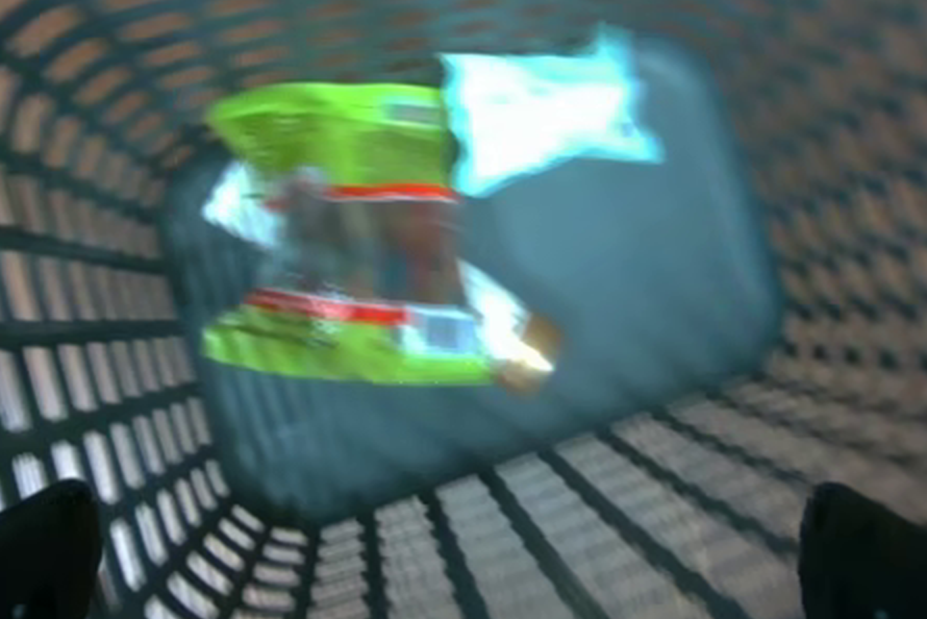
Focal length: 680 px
the basket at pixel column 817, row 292 forward separation from the gripper tips along the tool axis: 11.1 inches
gripper lateral delta to the basket: 8.7 inches to the right
